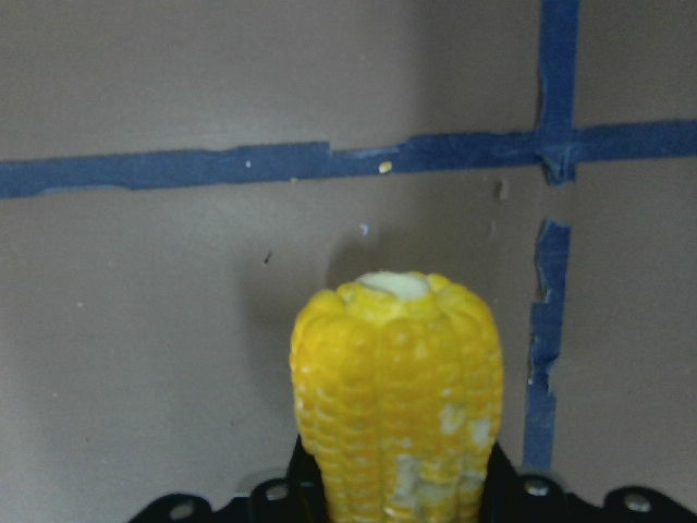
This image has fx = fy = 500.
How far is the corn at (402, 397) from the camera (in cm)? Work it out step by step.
Physical size ≈ 5.2 cm
Edge pixels: (294, 397), (501, 397)
Size in the image = 501 - 294 = 207 px
Depth = focal length * physical size / size in the image = 500 * 5.2 / 207 = 12.6 cm
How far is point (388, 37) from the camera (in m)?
0.158
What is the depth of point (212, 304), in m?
0.183
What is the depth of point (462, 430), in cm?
12.2
